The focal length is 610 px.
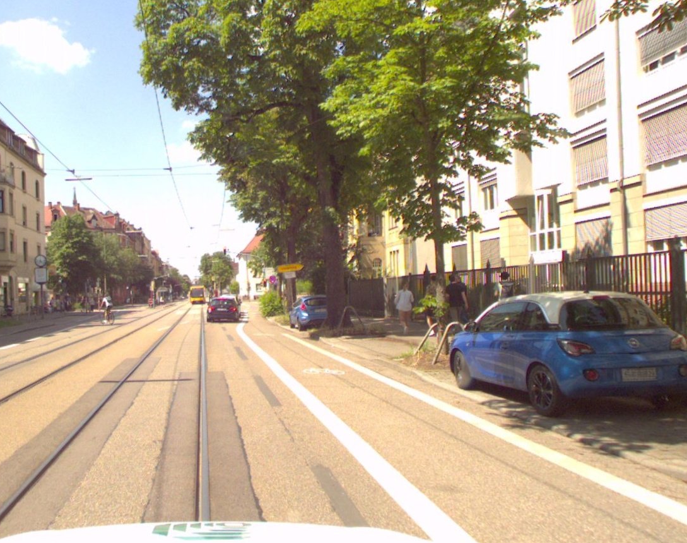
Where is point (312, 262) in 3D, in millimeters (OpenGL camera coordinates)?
(-3077, 661, -51625)

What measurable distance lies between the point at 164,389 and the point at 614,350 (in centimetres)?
611

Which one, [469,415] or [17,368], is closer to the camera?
[469,415]

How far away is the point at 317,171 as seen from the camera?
22.0 meters

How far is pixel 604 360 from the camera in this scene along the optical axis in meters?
7.93

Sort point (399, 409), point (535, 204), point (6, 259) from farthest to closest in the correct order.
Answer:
point (6, 259) > point (535, 204) > point (399, 409)

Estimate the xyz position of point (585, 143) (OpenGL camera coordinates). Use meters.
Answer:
(8.73, 4.81, -26.66)

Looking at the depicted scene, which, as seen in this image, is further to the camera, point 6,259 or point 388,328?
point 6,259

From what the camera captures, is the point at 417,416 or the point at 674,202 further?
the point at 674,202

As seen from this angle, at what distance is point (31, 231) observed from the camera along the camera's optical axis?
56176mm

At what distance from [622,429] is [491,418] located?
1283mm

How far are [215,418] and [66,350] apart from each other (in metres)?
11.6

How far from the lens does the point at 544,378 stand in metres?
8.36

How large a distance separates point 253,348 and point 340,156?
10.3 m

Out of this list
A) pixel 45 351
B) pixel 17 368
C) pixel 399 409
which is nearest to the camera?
pixel 399 409

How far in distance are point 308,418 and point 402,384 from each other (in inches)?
147

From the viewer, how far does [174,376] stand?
1101 cm

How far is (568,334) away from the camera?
8101mm

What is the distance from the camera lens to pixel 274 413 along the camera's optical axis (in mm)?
7636

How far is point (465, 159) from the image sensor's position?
49.5ft

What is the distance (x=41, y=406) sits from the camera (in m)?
7.77

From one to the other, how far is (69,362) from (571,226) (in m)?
20.9

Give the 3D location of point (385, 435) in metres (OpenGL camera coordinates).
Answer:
(0.36, -1.70, -6.68)
